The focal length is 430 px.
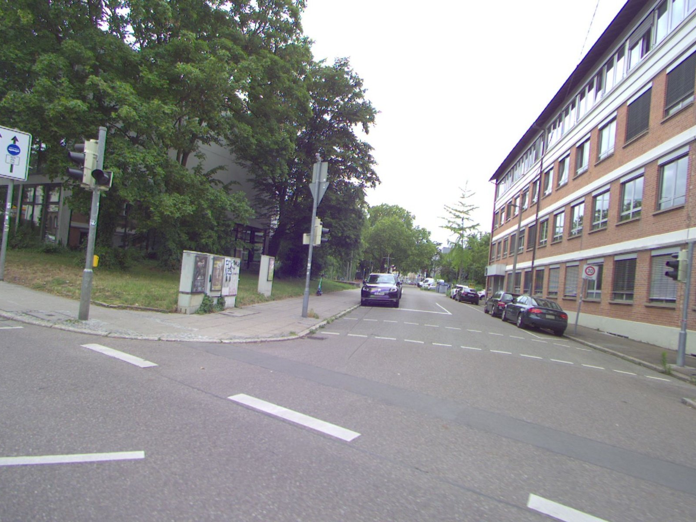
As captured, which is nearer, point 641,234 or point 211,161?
point 641,234

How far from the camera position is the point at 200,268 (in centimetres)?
1062

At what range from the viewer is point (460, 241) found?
5278cm

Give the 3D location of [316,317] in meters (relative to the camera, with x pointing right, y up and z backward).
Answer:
(-0.99, -1.70, -13.41)

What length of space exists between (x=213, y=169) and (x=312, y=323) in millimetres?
20192

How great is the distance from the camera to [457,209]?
52.8 m

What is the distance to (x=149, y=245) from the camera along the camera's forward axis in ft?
89.2

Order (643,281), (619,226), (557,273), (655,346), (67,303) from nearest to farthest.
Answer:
(67,303), (655,346), (643,281), (619,226), (557,273)

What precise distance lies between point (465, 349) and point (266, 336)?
4706mm

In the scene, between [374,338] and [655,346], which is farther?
[655,346]

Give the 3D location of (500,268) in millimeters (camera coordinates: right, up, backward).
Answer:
(15533, -786, -44460)

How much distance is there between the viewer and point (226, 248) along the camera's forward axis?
28.0m

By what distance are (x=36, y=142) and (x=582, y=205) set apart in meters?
28.9

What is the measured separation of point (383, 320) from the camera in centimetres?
1524

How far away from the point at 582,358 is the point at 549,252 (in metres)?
21.5

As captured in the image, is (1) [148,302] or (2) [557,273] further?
(2) [557,273]

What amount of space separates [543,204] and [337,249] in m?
17.2

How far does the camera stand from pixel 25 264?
13.8 metres

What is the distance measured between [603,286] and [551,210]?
10551 millimetres

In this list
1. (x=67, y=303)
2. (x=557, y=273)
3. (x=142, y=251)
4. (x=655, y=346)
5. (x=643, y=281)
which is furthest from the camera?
(x=557, y=273)

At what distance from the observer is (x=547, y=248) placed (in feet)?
105

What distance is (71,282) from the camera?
11.5m

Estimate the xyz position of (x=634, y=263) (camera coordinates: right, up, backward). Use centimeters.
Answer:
(1281, -13, -1976)
